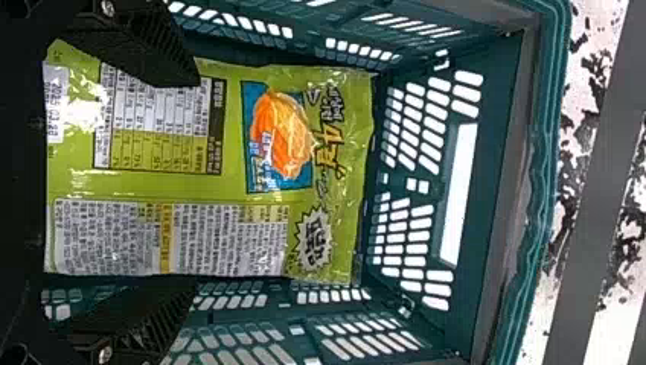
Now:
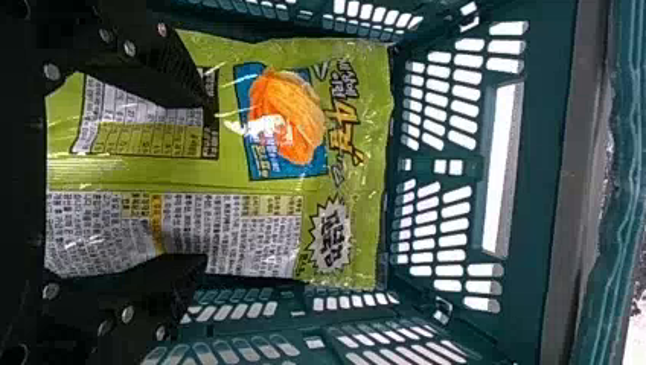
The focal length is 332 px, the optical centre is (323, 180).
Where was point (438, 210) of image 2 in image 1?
[407, 222]
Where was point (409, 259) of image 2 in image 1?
[381, 261]
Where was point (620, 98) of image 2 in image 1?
[537, 154]
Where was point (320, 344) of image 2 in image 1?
[301, 331]
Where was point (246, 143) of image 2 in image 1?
[246, 157]
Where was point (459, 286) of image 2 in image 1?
[419, 287]
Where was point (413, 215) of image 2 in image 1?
[387, 223]
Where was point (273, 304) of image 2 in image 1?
[263, 297]
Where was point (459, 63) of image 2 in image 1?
[431, 98]
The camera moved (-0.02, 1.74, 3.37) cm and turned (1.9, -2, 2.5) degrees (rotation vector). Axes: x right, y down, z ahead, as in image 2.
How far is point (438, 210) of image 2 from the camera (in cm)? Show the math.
Match in image 1: (407, 222)
Lens distortion: small
With the camera's turn undone = (407, 222) rotated by (-1.9, 2, -2.5) degrees = (422, 230)
Disparity in y = 230 - 210 = 20 px
Pixels from centre = 230 - 180 = 50 px
Depth = (focal length * move down - pixels from centre * move ahead) / disparity = (332 * 1.74 - 50 * 3.37) / 20 = (577.68 - 168.5) / 20 = 409.18 / 20 = 20.5 cm
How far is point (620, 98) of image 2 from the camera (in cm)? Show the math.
Match in image 1: (537, 154)
Lens distortion: small
With the camera's turn undone = (537, 154) rotated by (-1.9, 2, -2.5) degrees = (552, 155)
Disparity in x = 552 - 620 = -68 px
Pixels from centre = 552 - 323 = 229 px
Depth = (focal length * move right - pixels from centre * move ahead) / disparity = (332 * (-0.02) - 229 * 3.37) / (-68) = (-6.64 - 771.73) / (-68) = -778.37 / (-68) = 11.4 cm
